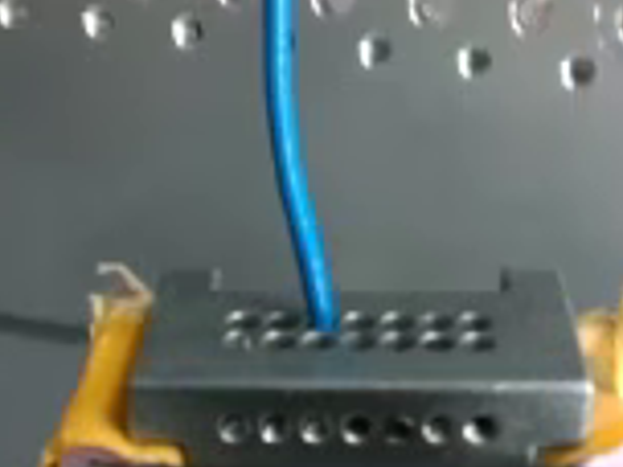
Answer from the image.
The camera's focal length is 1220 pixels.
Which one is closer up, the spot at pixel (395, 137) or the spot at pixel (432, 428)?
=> the spot at pixel (432, 428)
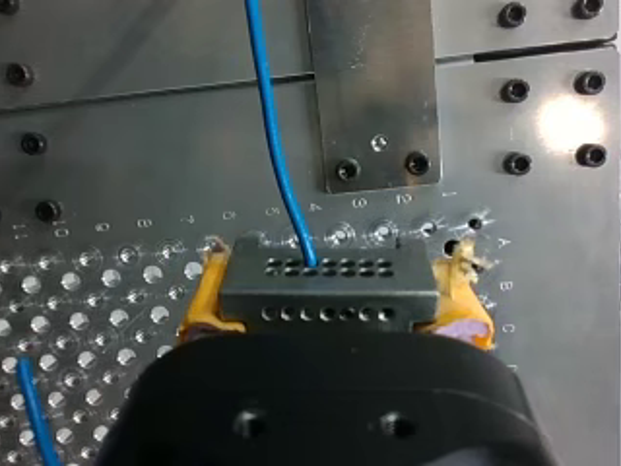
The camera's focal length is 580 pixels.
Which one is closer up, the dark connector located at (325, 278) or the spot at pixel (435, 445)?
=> the spot at pixel (435, 445)
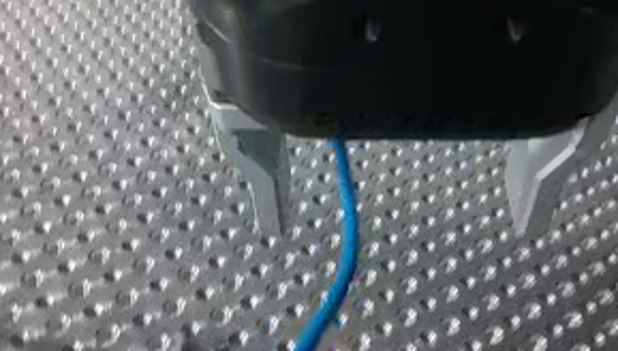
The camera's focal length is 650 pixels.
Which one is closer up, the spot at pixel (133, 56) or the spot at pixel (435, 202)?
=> the spot at pixel (435, 202)
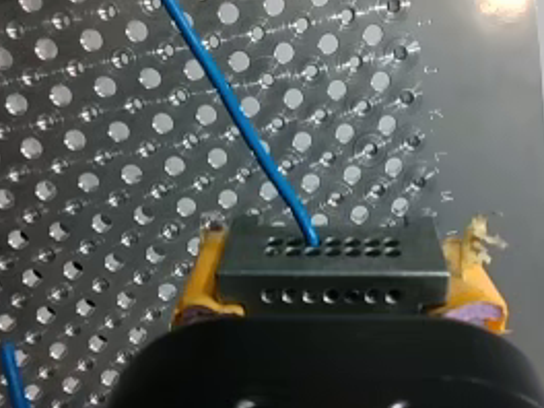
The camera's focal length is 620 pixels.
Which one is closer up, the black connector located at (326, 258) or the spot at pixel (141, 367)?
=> the spot at pixel (141, 367)
